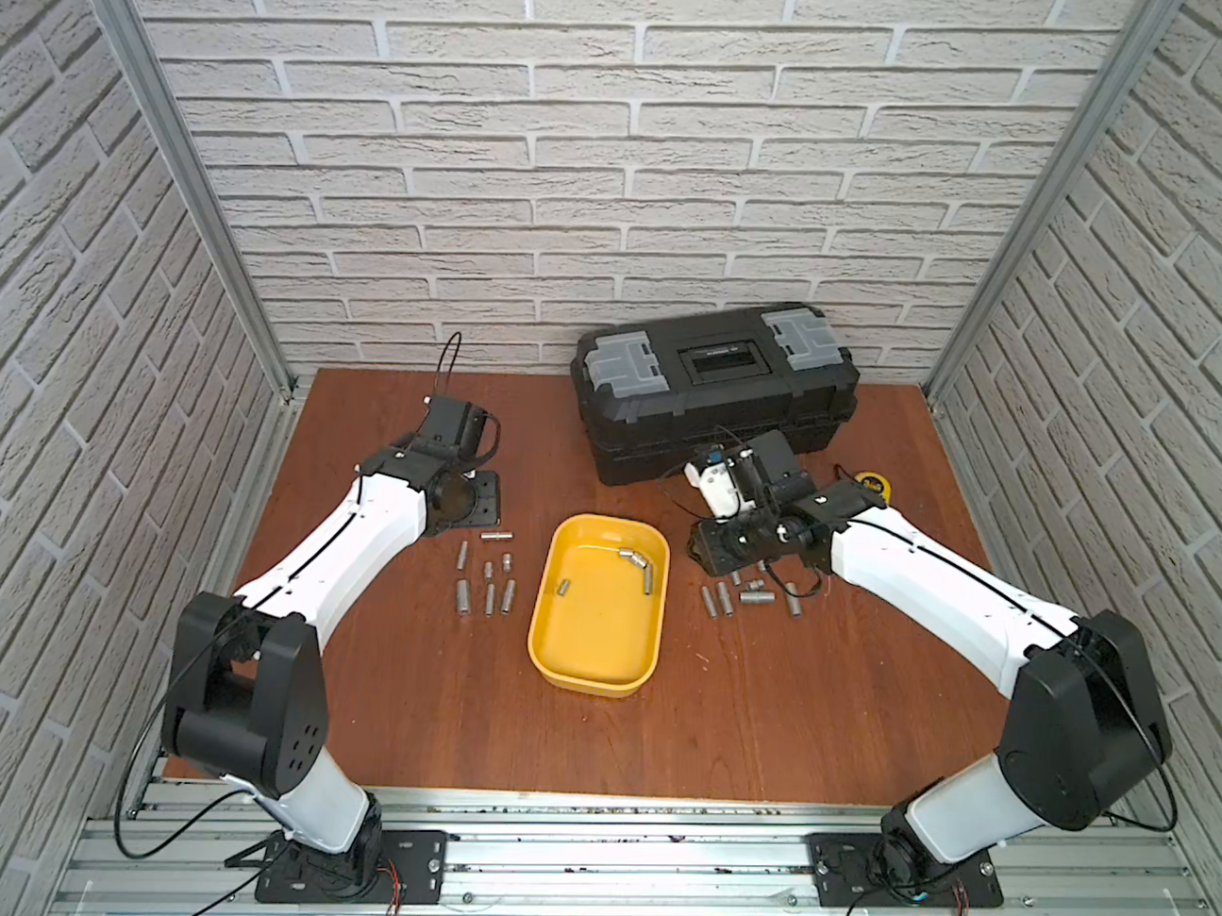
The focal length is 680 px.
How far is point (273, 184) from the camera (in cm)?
97.8
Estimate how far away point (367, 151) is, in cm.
94.2
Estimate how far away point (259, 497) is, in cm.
109.4
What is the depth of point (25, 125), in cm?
67.2
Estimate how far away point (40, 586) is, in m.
0.704
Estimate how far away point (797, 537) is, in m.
0.620
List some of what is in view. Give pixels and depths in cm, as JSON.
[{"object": "black plastic toolbox", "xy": [654, 398], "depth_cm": 97.4}]
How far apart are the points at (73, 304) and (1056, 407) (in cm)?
124.5
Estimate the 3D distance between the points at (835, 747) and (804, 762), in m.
0.045
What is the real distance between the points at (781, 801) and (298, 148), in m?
1.053
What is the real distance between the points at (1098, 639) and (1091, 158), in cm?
75.5
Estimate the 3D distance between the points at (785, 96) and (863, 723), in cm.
80.7
